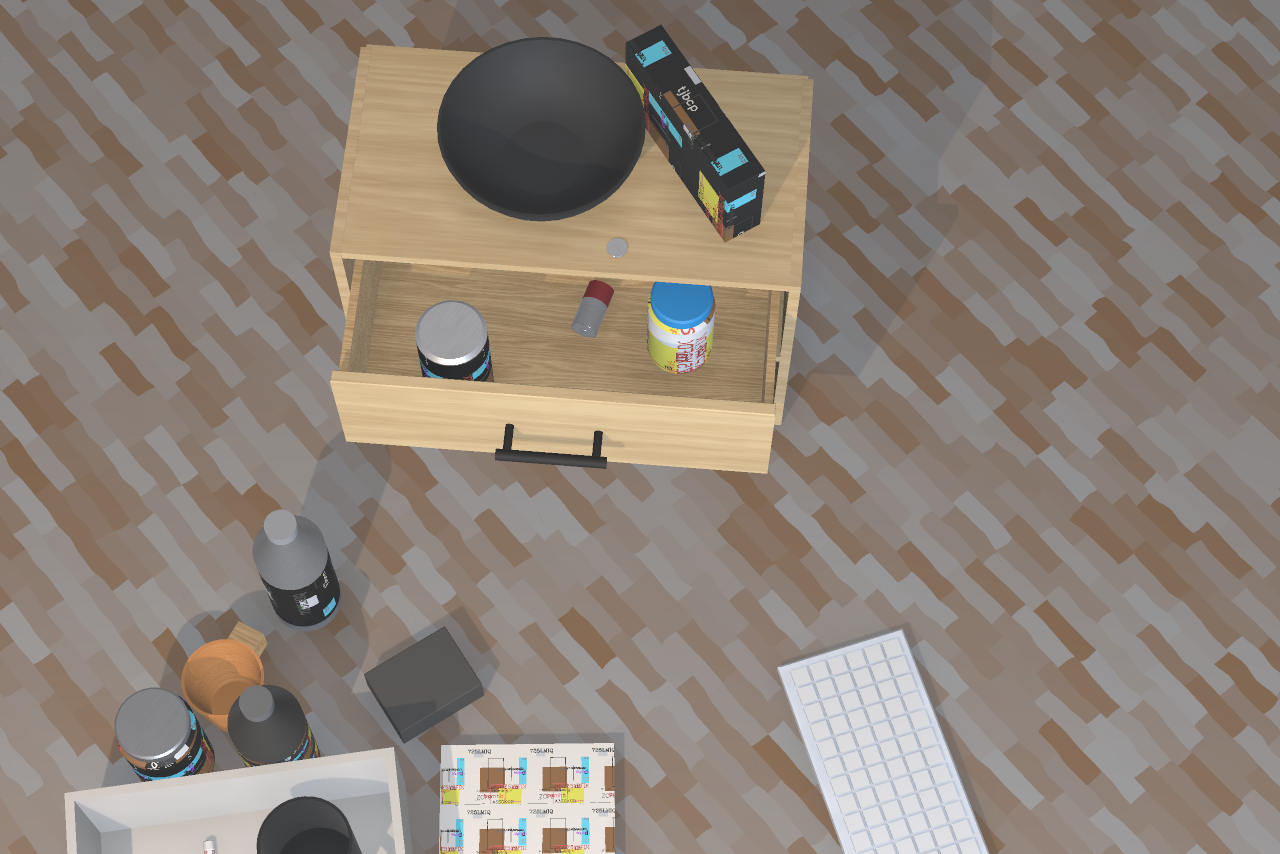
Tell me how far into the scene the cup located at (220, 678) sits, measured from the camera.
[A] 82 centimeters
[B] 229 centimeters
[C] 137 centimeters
[B] 229 centimeters
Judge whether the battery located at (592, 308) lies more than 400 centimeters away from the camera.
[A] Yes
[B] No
[B] No
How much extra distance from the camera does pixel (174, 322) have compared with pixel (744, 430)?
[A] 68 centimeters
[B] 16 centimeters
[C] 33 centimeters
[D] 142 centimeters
[C] 33 centimeters
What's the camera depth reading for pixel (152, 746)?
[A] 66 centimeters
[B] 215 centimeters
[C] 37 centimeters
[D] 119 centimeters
[B] 215 centimeters
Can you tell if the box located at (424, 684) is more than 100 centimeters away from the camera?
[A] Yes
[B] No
[A] Yes
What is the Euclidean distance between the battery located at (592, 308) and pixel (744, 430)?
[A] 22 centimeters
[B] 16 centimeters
[A] 22 centimeters
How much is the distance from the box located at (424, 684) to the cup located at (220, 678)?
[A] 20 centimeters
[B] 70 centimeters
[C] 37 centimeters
[A] 20 centimeters
